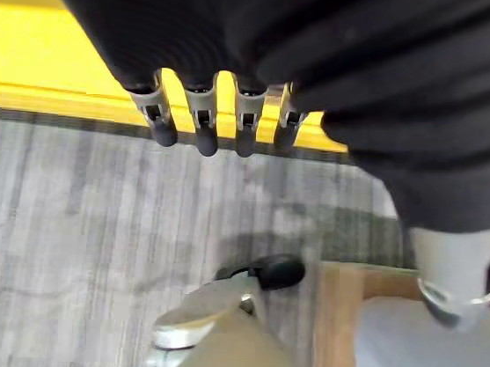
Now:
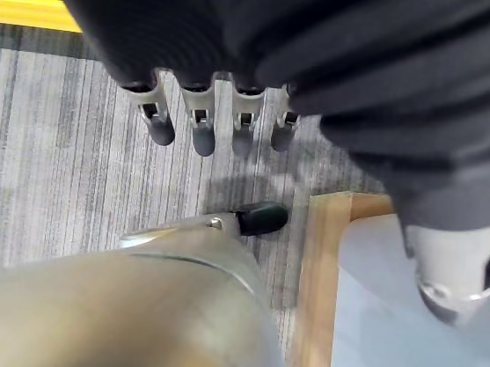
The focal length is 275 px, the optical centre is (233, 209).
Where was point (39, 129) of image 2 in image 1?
[49, 197]
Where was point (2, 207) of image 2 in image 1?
[8, 274]
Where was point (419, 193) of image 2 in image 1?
on the gripper
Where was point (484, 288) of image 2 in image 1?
on the gripper
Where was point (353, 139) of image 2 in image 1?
on the gripper
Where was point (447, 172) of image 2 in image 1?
on the gripper
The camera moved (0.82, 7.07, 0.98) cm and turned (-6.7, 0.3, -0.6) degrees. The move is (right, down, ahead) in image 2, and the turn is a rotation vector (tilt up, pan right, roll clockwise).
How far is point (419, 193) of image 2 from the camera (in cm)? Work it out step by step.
In image 1: it moves with the camera, so can't triangulate
Depth by eye ≈ 6.7 cm
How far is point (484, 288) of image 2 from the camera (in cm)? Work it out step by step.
In image 1: it moves with the camera, so can't triangulate
Depth by eye ≈ 8.1 cm
